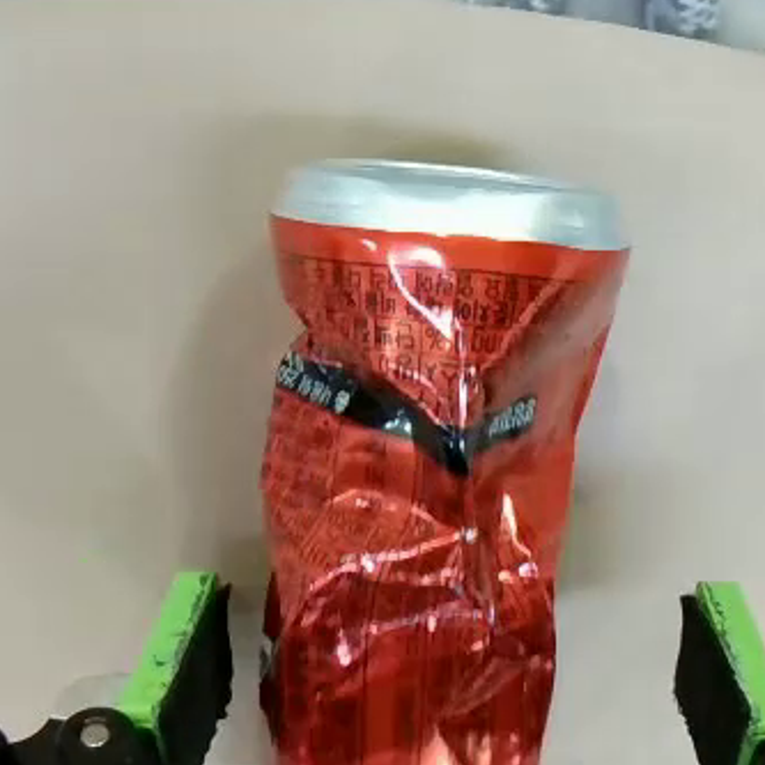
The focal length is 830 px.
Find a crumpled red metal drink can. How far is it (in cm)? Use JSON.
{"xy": [444, 403], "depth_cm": 10.3}
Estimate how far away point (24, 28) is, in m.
0.124
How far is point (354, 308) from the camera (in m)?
0.103
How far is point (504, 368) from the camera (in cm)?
10.4
